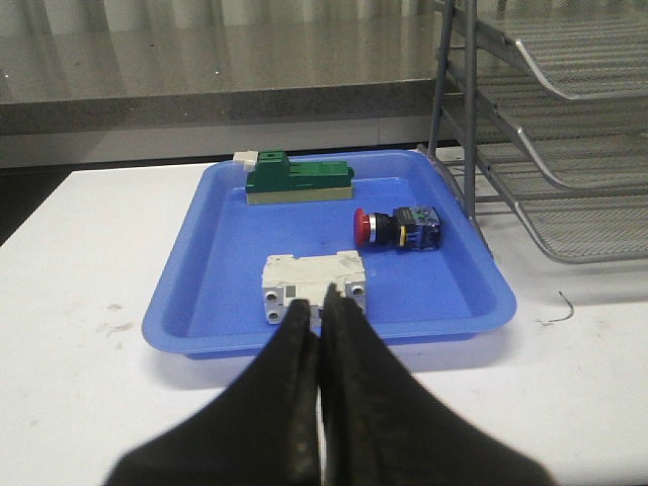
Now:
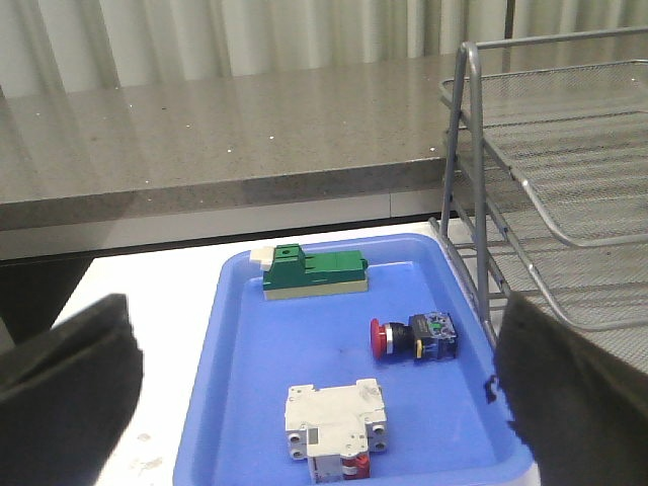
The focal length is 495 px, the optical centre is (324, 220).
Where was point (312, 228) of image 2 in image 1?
[299, 151]
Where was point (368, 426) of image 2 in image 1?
[347, 286]
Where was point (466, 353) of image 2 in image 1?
[449, 240]
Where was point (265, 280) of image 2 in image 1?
[248, 184]
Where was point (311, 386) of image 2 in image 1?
[290, 255]
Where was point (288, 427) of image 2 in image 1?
[265, 285]
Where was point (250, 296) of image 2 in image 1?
[232, 201]
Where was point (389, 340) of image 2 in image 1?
[372, 228]
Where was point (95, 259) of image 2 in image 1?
[73, 172]
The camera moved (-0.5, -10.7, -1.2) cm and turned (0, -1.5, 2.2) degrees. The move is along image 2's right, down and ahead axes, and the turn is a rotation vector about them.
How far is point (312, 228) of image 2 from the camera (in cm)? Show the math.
Match in image 1: (299, 151)
Lens distortion: small
Without the rotation = (299, 151) rotated by (0, 1.5, -2.2) degrees = (309, 152)
Disparity in y = 152 - 228 = -76 px
Pixels from centre = 152 - 220 = -68 px
Depth = (focal length * move down - pixels from centre * move ahead) / disparity = (495 * (-10.7) - (-68) * (-1.2)) / (-76) = (-5296.5 - 81.6) / (-76) = -5378.1 / (-76) = 70.8 cm
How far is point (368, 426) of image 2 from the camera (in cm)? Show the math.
Match in image 1: (347, 286)
Lens distortion: small
Without the rotation = (347, 286) rotated by (0, 1.5, -2.2) degrees = (363, 285)
Disparity in y = 285 - 426 = -141 px
Pixels from centre = 285 - 220 = 65 px
Depth = (focal length * move down - pixels from centre * move ahead) / disparity = (495 * (-10.7) - 65 * (-1.2)) / (-141) = (-5296.5 - (-78)) / (-141) = -5218.5 / (-141) = 37.0 cm
